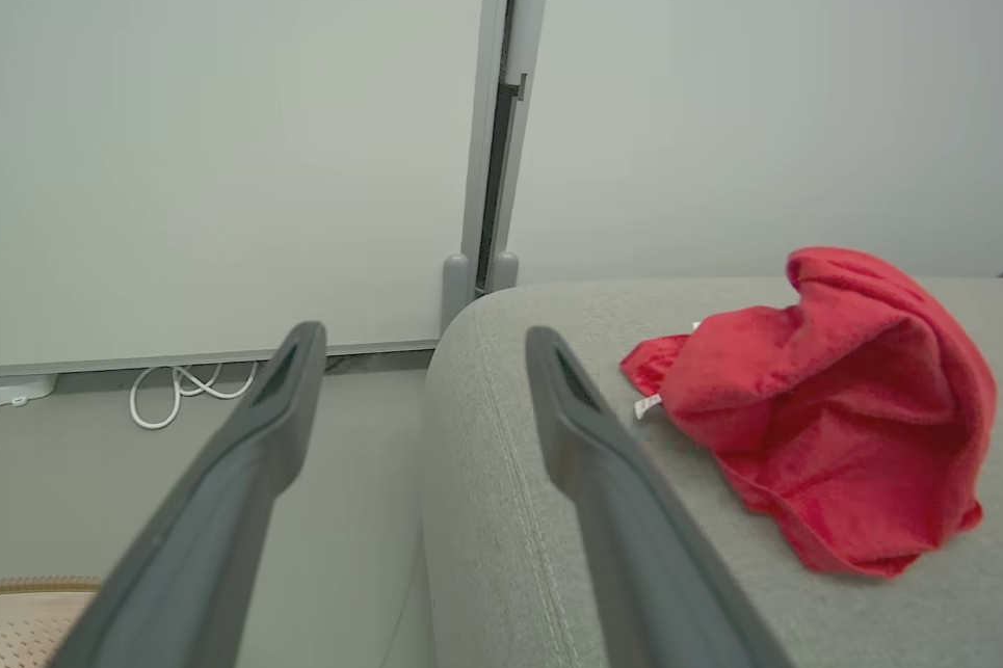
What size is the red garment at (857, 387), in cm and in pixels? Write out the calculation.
Physical span ~ 12.8 cm
Edges: (741, 495), (943, 309)
Apparent span = sqrt((943 - 741)**2 + (495 - 309)**2) = 275 px
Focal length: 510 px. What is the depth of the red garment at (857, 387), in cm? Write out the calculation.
Distance = focal length * physical span / apparent span = 510 * 12.8 / 275 = 23.7 cm
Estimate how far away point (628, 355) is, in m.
0.365
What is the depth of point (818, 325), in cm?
22.6
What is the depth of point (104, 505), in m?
0.673
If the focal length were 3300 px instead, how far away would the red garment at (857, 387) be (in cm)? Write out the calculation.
Distance = focal length * physical span / apparent span = 3300 * 12.8 / 275 = 153.6 cm
